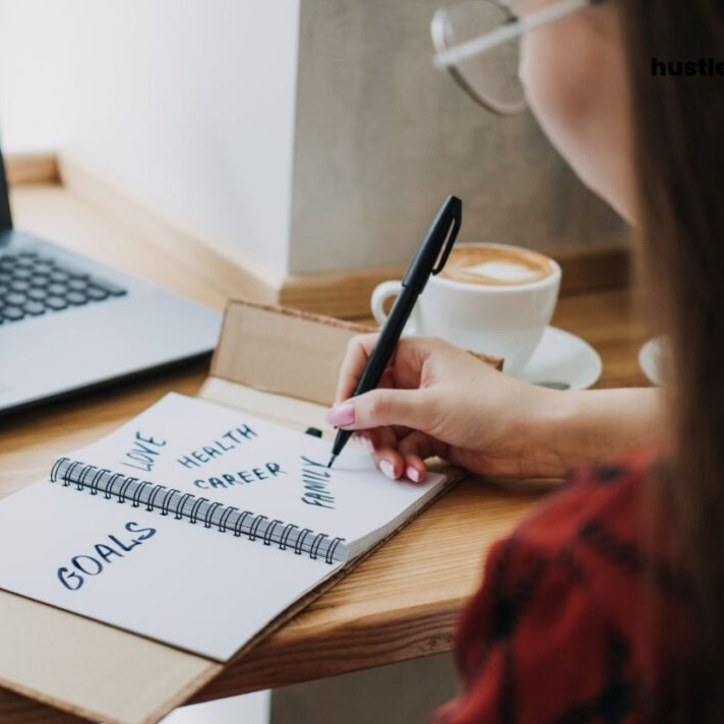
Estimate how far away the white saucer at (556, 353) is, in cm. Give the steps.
Edges: (535, 349), (596, 383)
Actual size ≈ 5.4 cm
Size in the image = √((596 − 535)² + (383 − 349)²) = 70 px
Focal length ≈ 1090 px
Depth = focal length × actual size ÷ size in the image = 1090 × 5.4 ÷ 70 = 84.1 cm
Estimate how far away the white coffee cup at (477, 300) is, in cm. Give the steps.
Edges: (378, 285), (540, 343)
Actual size ≈ 12.5 cm
Size in the image = √((540 − 378)² + (343 − 285)²) = 172 px
Depth = focal length × actual size ÷ size in the image = 1090 × 12.5 ÷ 172 = 79.2 cm
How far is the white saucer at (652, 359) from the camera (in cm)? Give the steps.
Edges: (653, 338), (653, 385)
Actual size ≈ 3.7 cm
Size in the image = 385 − 338 = 47 px
Depth = focal length × actual size ÷ size in the image = 1090 × 3.7 ÷ 47 = 85.8 cm
